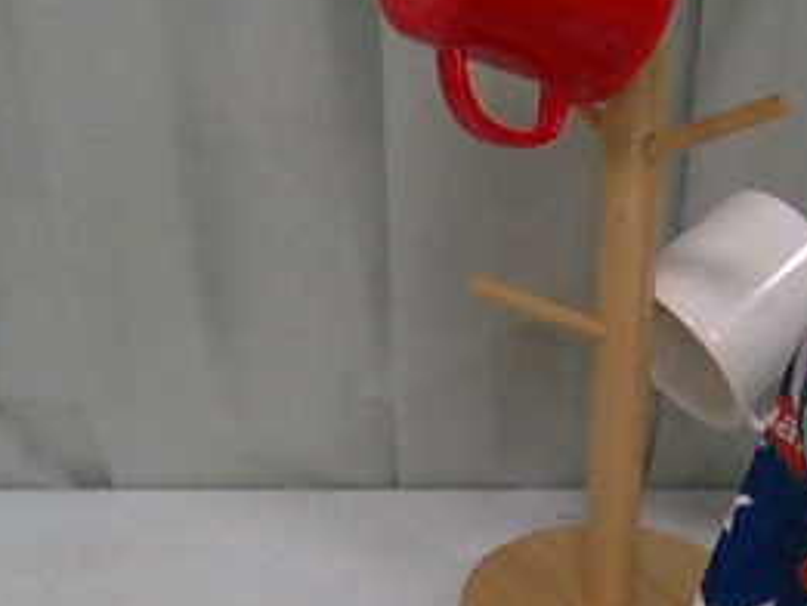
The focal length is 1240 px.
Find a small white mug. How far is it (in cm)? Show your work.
Position in the image: (749, 276)
Opposite edges: (662, 388), (804, 217)
Apparent span = √((804 − 662)² + (388 − 217)²) = 222 px
Physical span ≈ 8.8 cm
Depth = focal length × physical span ÷ apparent span = 1240 × 8.8 ÷ 222 = 49.2 cm
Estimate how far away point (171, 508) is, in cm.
61.3
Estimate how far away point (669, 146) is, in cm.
40.5
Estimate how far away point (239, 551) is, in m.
0.581
